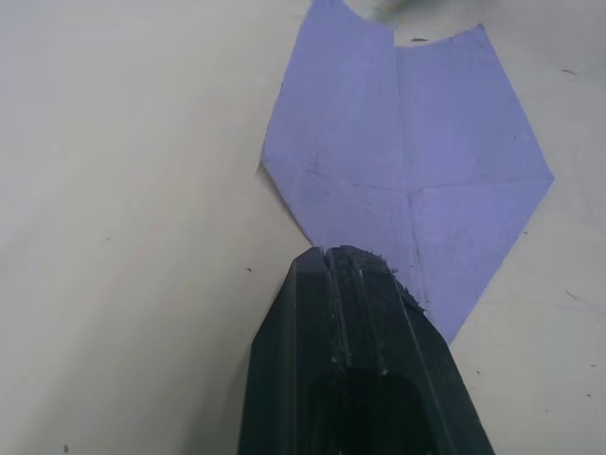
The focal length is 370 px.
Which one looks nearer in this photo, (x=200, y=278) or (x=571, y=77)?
(x=200, y=278)

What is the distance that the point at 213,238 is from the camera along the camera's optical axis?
0.101 m

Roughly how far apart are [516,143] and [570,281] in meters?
0.046

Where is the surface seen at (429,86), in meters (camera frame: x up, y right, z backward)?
(0.050, 0.045, -0.133)

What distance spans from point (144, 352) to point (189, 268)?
0.022 meters

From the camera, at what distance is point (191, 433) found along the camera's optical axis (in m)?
0.076

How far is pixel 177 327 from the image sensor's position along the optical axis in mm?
88

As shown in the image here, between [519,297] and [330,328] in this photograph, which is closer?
[330,328]

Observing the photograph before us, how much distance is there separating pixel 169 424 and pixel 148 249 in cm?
4.3

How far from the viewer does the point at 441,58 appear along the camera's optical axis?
14.2cm

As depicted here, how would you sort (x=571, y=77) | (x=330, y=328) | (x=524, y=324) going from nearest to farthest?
(x=330, y=328)
(x=524, y=324)
(x=571, y=77)

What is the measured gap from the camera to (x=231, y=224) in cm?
10.3

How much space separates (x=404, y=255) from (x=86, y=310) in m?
0.081

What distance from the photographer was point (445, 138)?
11.9 cm

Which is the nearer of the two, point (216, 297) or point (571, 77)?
point (216, 297)

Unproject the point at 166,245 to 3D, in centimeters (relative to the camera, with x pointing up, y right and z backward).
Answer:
(-0.5, -3.7, -9.9)

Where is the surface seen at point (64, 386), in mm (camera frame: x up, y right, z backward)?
(-35, -52, -81)

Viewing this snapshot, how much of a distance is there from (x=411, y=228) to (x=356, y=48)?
7.9 cm

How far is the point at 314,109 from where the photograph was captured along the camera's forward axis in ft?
0.401

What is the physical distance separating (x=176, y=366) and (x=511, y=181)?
0.105 meters

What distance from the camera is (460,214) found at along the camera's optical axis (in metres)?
0.104

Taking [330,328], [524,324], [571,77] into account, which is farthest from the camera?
[571,77]

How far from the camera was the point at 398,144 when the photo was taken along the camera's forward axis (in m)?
0.117
